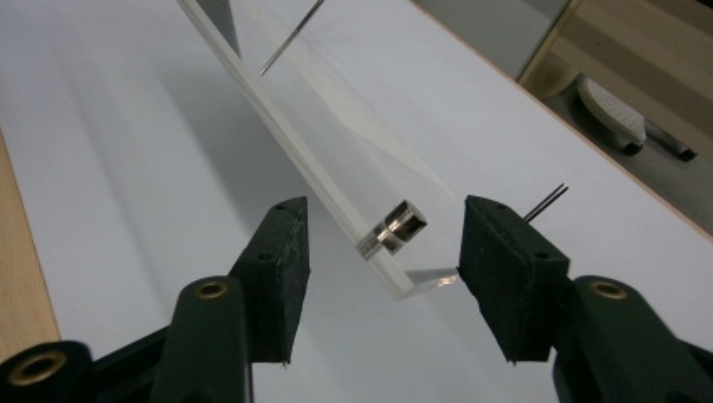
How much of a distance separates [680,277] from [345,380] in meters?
0.314

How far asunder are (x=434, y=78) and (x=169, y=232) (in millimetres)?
333

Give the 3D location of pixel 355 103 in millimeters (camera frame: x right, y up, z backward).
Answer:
(0, 97, -361)

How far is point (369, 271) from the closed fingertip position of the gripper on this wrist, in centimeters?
13.9

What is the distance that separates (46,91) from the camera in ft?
0.918

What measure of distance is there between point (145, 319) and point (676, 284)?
16.00 inches

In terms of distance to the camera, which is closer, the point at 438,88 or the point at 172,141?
the point at 172,141

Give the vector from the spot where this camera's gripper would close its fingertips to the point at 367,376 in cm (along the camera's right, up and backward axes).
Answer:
(-0.2, -9.2, -9.1)

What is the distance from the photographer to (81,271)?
20.4cm

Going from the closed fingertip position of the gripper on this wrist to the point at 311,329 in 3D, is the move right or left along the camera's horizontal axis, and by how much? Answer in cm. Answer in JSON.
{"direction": "left", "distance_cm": 3.4}

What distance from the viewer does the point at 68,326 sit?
0.610ft

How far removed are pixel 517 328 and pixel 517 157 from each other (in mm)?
330

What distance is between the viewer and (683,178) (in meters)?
1.582

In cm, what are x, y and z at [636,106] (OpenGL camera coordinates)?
(92.3, 31.1, -119.3)

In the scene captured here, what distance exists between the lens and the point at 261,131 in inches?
12.00

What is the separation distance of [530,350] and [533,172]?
32.4cm

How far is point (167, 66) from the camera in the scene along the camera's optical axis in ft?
1.080

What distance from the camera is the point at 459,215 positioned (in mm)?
300

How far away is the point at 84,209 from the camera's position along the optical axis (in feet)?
0.746

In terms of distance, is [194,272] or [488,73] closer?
[194,272]

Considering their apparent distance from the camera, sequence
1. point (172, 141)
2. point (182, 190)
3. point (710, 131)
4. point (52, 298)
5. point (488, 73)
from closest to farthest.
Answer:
point (52, 298) → point (182, 190) → point (172, 141) → point (488, 73) → point (710, 131)

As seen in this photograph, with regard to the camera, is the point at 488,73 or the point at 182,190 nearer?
the point at 182,190

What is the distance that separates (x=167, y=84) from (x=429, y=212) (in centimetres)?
24.8

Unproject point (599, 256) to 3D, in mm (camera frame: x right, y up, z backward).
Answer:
(208, -47, -310)

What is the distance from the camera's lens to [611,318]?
59mm

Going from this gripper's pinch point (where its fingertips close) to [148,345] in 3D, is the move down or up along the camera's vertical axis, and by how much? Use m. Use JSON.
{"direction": "down", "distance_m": 0.018}

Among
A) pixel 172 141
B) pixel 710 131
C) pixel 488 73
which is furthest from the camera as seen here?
pixel 710 131
